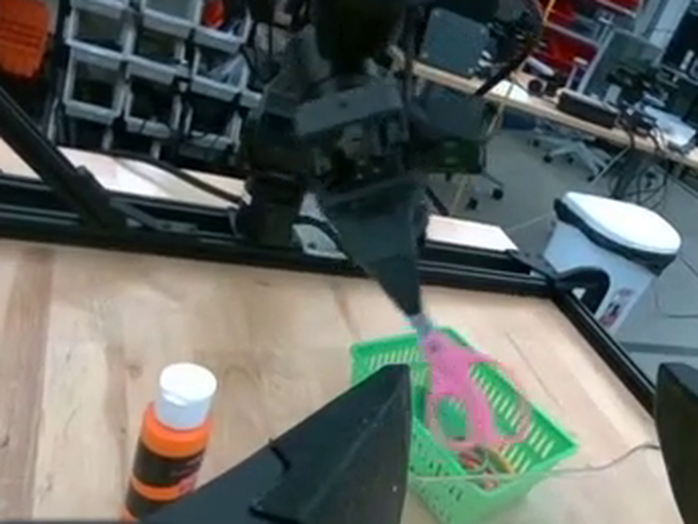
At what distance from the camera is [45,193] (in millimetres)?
607

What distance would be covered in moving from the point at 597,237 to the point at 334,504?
2.045 m

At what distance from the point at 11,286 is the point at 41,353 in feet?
0.249

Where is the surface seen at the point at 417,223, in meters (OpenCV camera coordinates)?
(0.045, -0.024, 0.418)

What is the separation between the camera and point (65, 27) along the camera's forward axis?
78.60 inches

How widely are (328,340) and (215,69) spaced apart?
1.717m

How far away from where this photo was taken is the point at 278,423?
0.478m

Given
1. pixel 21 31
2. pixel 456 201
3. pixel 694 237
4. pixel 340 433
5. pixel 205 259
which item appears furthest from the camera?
pixel 694 237

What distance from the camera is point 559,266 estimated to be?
2088 millimetres

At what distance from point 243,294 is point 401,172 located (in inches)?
10.38

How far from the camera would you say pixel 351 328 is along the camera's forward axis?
0.606m

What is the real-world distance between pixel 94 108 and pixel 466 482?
1889 millimetres

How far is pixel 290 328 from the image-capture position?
58.0cm

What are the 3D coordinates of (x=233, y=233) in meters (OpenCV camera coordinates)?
(-0.105, -0.027, 0.653)

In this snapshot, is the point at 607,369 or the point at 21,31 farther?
the point at 21,31

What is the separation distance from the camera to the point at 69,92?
79.43 inches

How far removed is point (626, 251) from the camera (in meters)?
1.948

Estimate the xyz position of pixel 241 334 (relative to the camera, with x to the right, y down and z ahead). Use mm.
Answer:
(-84, 59, 555)

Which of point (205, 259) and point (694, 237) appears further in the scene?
point (694, 237)

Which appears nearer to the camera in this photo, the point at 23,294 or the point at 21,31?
the point at 23,294

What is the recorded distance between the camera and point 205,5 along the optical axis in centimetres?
203.6

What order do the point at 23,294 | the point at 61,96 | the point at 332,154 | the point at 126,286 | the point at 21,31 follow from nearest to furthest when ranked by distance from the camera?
the point at 332,154 → the point at 23,294 → the point at 126,286 → the point at 61,96 → the point at 21,31

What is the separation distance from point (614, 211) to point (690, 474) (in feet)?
7.144
